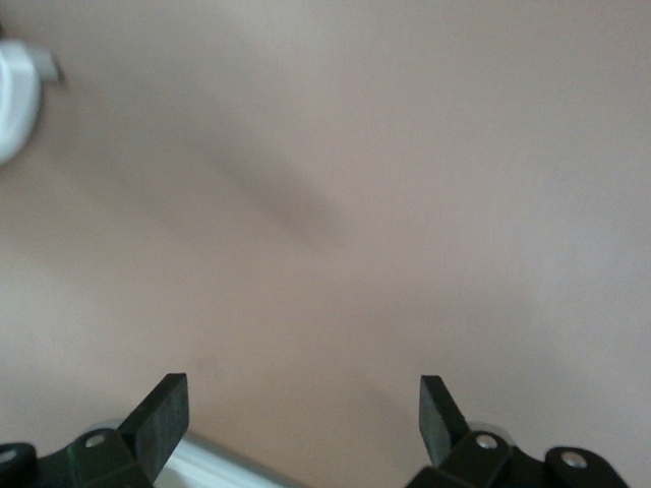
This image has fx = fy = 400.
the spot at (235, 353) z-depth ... 344 mm
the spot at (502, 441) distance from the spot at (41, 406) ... 448 mm
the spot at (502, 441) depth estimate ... 104 mm
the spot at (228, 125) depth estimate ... 300 mm
